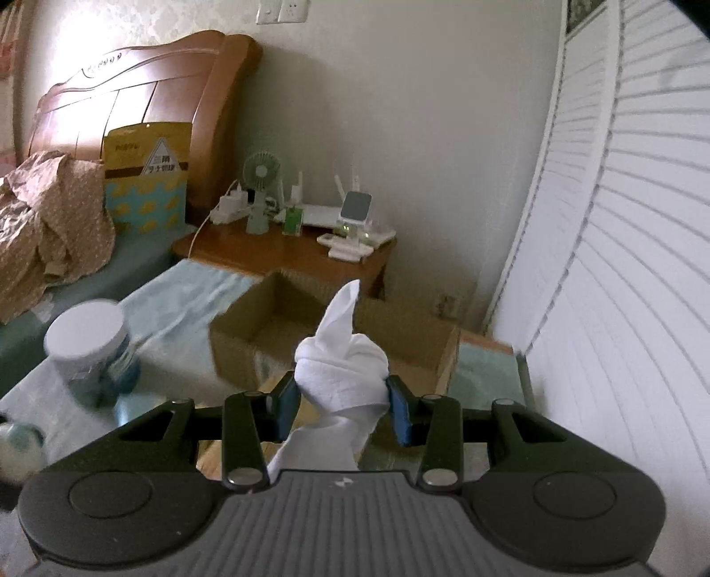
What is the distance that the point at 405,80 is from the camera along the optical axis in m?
0.736

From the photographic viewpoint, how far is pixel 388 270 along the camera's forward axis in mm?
1013

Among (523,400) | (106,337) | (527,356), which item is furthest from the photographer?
(527,356)

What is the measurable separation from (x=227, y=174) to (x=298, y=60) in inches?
16.31

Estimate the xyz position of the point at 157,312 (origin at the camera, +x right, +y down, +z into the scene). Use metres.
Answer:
(-0.254, 0.009, 0.402)

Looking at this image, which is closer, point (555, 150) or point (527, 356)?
point (527, 356)

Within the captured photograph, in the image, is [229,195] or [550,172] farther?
[229,195]

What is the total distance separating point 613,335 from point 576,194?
0.329 meters

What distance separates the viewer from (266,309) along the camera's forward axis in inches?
15.39

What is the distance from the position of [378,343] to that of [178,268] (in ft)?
1.183

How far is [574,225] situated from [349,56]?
76.7 centimetres

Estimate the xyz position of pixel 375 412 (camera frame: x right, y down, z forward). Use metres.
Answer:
(0.012, 0.040, 0.119)

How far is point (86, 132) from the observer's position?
37.19 inches

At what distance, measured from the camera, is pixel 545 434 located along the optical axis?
0.067 metres

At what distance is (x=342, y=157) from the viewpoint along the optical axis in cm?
89.0

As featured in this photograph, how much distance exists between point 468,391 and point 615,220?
25.9 cm

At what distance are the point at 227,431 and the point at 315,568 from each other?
45mm

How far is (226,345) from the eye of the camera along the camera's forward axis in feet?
0.937

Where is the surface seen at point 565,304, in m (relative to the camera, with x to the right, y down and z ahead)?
(0.284, -0.002, 0.356)

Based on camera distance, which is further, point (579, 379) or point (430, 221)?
point (430, 221)

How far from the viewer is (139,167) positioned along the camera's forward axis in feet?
2.253

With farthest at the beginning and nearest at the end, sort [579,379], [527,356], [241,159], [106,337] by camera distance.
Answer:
[241,159]
[527,356]
[579,379]
[106,337]

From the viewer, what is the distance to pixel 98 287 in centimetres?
56.7
